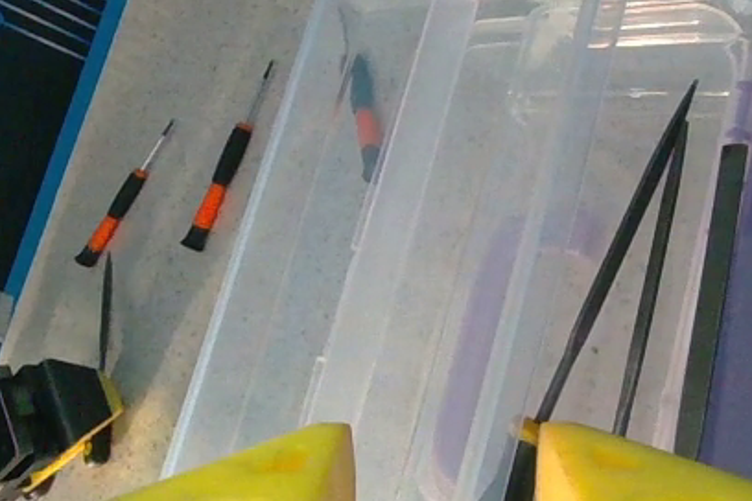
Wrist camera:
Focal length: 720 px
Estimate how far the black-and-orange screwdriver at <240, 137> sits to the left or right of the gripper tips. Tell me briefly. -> Looks like 13.9 centimetres left.
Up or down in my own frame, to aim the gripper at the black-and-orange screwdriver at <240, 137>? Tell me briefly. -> Move the gripper down.
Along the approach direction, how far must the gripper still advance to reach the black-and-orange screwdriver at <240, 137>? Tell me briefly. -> About 40.3 centimetres, forward only.
